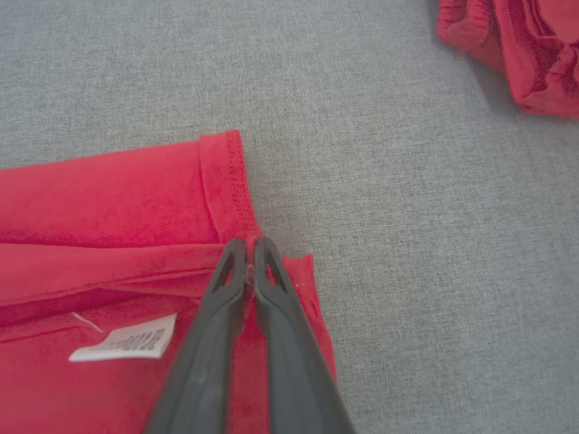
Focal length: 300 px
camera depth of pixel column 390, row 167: 15.8 cm
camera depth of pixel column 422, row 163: 16.1 cm
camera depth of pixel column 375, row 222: 14.9 cm
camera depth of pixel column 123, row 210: 12.7 cm
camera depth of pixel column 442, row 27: 18.1 cm
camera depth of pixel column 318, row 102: 16.6 cm
